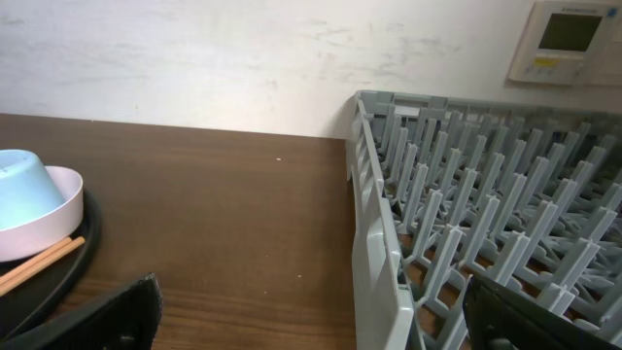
how far from the round black tray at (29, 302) are the gripper tips right now
Give it in millimetres. 310 mm
